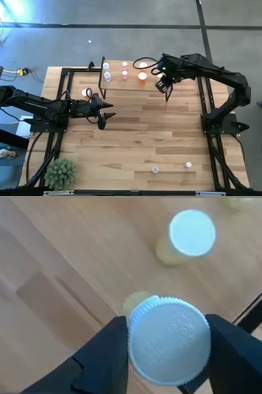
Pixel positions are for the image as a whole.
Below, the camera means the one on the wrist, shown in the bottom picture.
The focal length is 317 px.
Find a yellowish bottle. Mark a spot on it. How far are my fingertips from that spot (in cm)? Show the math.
Where the fingertips would meet: at (169, 329), depth ≈ 10.9 cm
Yellowish bottle: at (168, 340), depth ≈ 9.5 cm
Forward = object depth - fingertip depth = 9.5 - 10.9 = -1.4 cm
Right of the fingertips ≈ -0.2 cm
Down from the fingertips ≈ 0.1 cm
Distance = √(forward² + right² + down²) = √((-1.4)² + (-0.2)² + 0.1²) = 1.4 cm
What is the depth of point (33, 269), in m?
0.36
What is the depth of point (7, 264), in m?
0.36
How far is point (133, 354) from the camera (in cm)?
9.4
